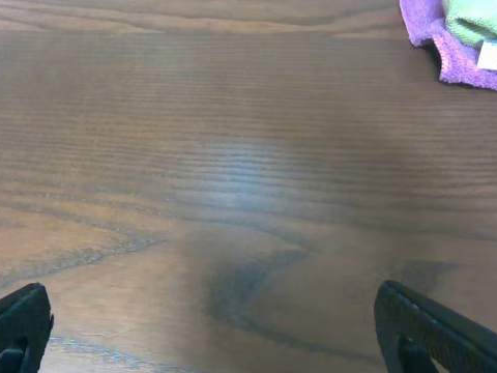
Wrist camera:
**Question:** If someone blew on the green cloth at (480,20) from the side facing away from the middle of the photo, which way would it drift in the image, right or left?
**Answer:** left

**Question:** With the gripper at the image centre, which of its sides is more likely to bump the purple cloth at (428,17), right or left?
**Answer:** right

